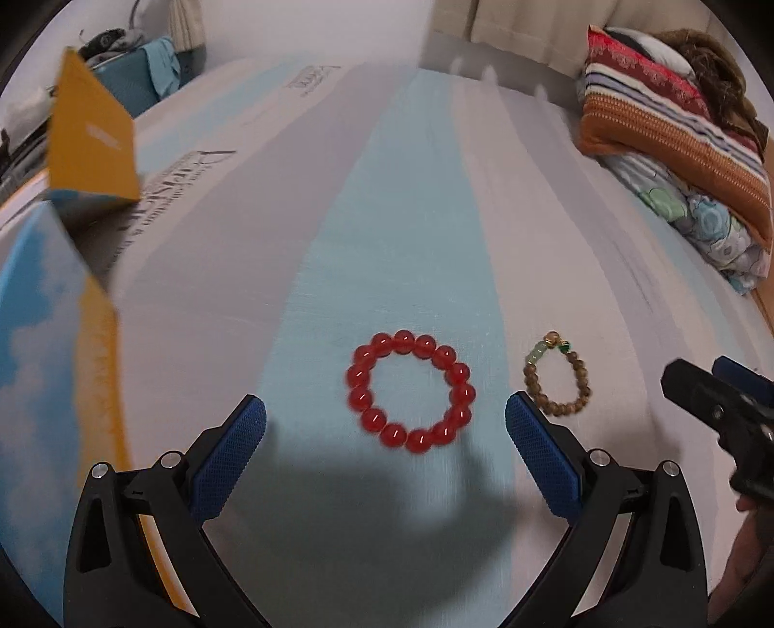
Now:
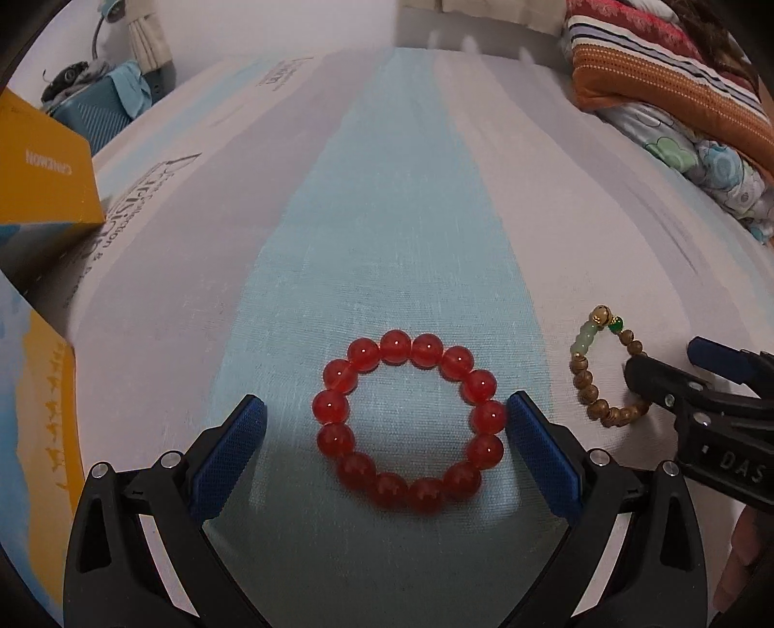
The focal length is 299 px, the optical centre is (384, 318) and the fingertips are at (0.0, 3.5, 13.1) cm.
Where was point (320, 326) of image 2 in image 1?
[350, 322]
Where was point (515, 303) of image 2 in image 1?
[490, 318]
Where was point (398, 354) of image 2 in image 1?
[405, 346]
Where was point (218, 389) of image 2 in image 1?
[267, 364]
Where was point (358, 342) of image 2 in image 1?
[378, 335]
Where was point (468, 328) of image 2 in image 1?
[455, 333]
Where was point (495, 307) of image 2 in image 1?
[475, 320]
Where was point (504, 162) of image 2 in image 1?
[500, 202]
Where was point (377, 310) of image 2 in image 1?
[392, 314]
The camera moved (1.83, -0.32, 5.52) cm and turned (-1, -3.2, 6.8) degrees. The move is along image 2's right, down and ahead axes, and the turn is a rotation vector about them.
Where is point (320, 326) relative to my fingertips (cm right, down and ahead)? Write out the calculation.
Match in image 1: (350, 322)
Lens distortion: small
Corrected for the turn = (350, 322) rotated by (1, 3.2, -6.8) degrees = (367, 320)
Parallax in x = 367 - 320 = 47 px
Pixels from centre = 367 - 384 = -17 px
Depth = (focal length * move right - pixels from centre * move ahead) / parallax = (299 * 1.83 - (-17) * 5.52) / 47 = (547.17 - (-93.84)) / 47 = 641.01 / 47 = 13.6 cm
Right of the camera = (x - centre x) * depth / focal length = (320 - 384) * 13.6 / 299 = -2.9 cm
Down from the camera = (y - centre y) * depth / focal length = (326 - 318) * 13.6 / 299 = 0.4 cm
From the fingertips = (right, down, depth) - fingertips = (-2.9, 0.4, 13.6) - (0.0, 3.5, 13.1) = (-2.9, -3.1, 0.5) cm
Between the fingers? no
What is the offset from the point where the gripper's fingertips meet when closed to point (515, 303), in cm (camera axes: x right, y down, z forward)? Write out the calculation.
Match in image 1: (490, 318)
Lens distortion: small
Corrected for the turn = (490, 318) rotated by (1, 3.2, -6.8) degrees = (508, 299)
Parallax in x = 508 - 515 = -7 px, too small to triangulate
Depth by eye ~ 13.9 cm
Right of the camera ~ 6.5 cm
Down from the camera ~ -0.7 cm
From the fingertips = (right, down, depth) - fingertips = (6.5, -0.7, 13.9) - (0.0, 3.5, 13.1) = (6.5, -4.2, 0.8) cm
Between the fingers? no
